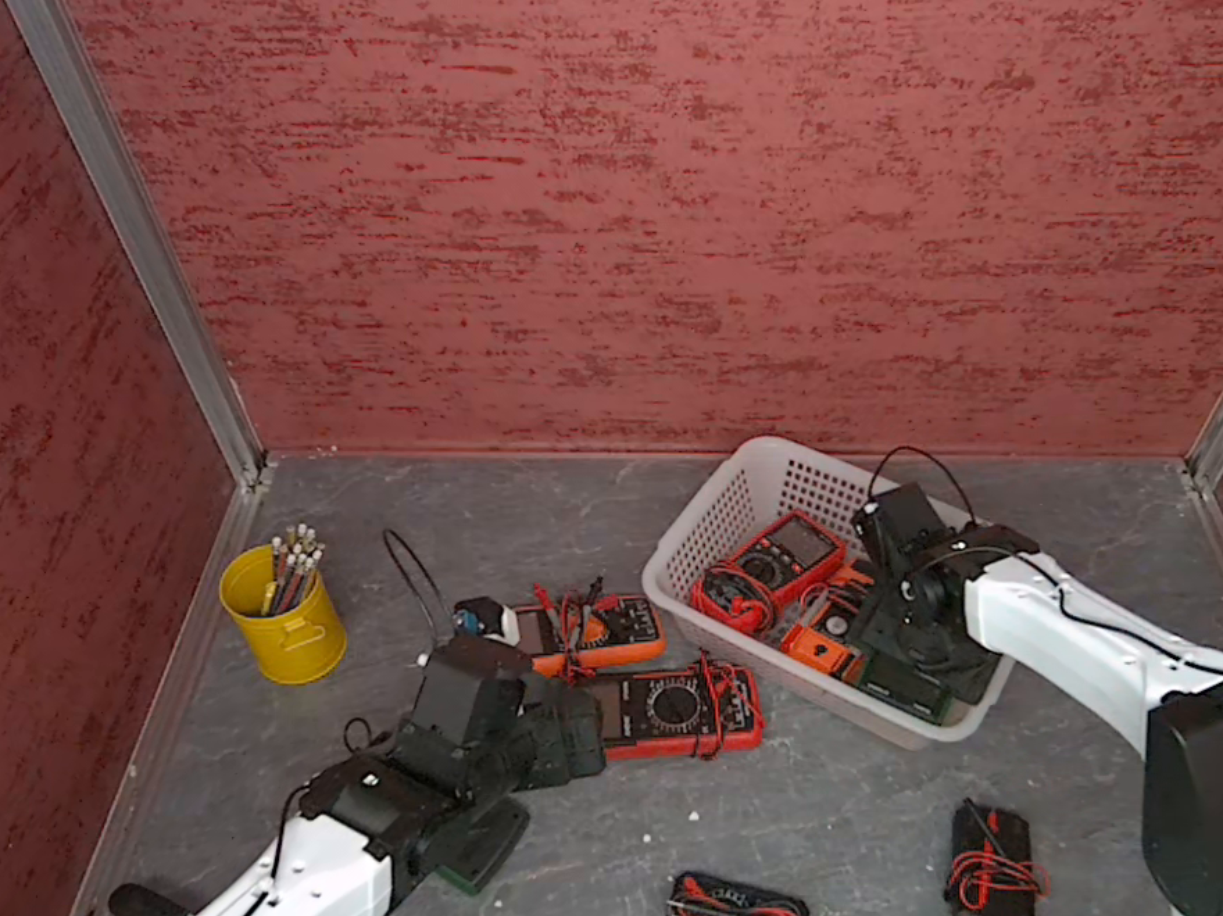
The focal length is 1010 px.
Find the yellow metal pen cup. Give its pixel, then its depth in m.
(303, 644), 0.972 m
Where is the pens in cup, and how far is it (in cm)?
(297, 550), 91.2 cm
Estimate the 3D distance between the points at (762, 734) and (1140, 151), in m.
0.67
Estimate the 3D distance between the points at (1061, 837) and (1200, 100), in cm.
68.9
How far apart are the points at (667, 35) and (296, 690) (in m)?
0.72
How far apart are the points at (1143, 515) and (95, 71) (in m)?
1.18
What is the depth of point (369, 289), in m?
1.08
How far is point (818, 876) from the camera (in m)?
0.91
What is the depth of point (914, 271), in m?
1.06
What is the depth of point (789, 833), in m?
0.93
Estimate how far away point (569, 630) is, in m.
1.00
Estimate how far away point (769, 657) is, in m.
0.93
